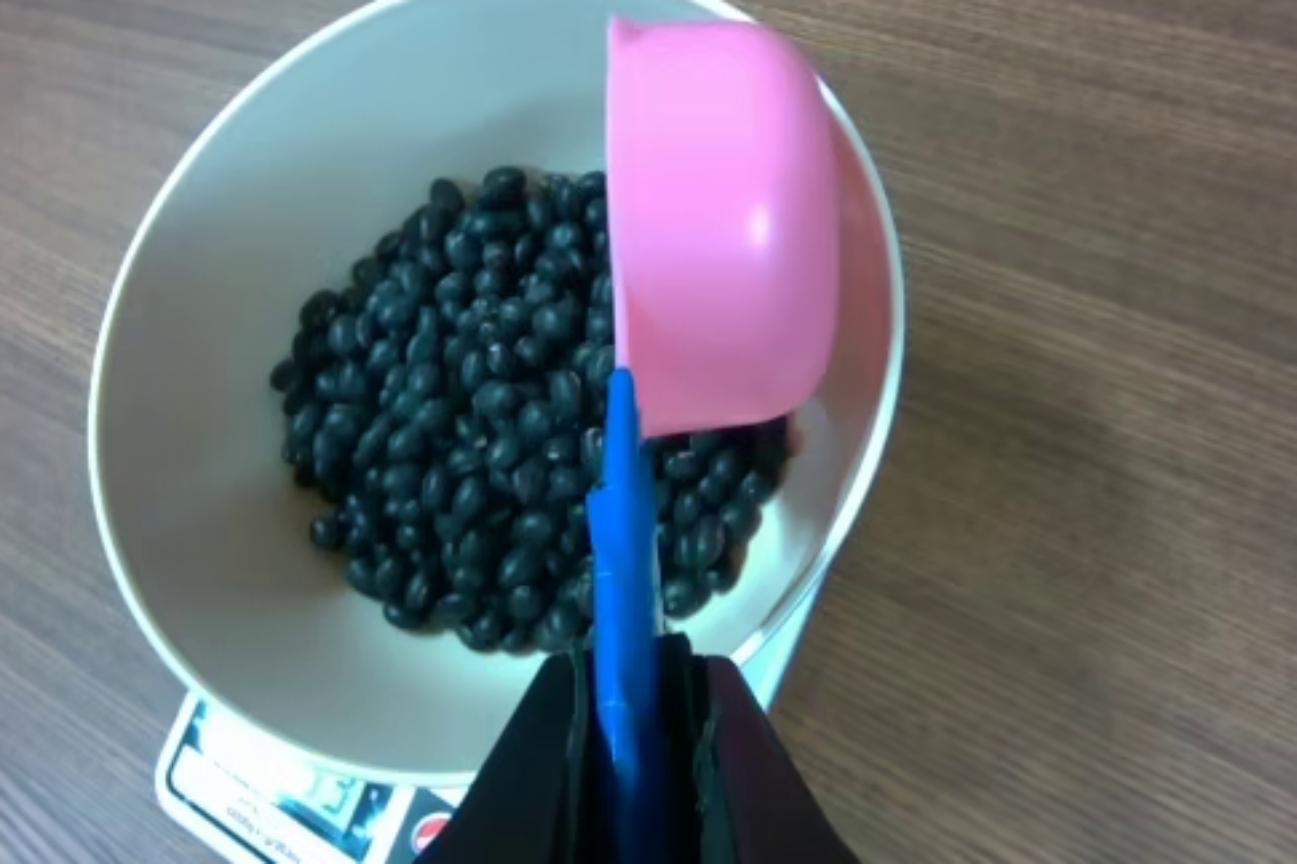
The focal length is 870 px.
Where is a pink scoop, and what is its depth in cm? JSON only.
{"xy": [723, 177], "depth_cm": 12.5}
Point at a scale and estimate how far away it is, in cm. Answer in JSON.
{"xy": [271, 809], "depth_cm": 23.5}
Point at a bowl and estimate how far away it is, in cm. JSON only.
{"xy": [450, 84], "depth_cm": 21.2}
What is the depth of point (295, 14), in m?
0.345
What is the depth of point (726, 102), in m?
0.127
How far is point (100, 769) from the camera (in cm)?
27.0
